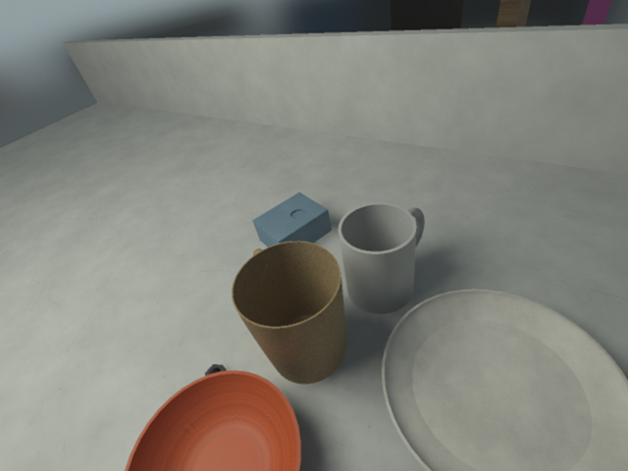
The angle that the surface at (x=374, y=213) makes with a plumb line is 0 degrees.
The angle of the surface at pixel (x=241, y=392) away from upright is 39 degrees.
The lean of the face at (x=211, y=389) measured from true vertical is 30 degrees.
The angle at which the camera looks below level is 42 degrees.
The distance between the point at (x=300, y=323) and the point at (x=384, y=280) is 0.12 m.
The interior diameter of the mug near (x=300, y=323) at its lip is 0.09 m.
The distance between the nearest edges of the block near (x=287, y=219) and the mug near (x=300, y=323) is 0.06 m.
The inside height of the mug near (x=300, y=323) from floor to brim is 0.11 m.
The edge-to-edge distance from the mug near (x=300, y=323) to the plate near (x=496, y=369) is 0.04 m.
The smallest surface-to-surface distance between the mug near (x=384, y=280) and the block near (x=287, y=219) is 0.08 m.
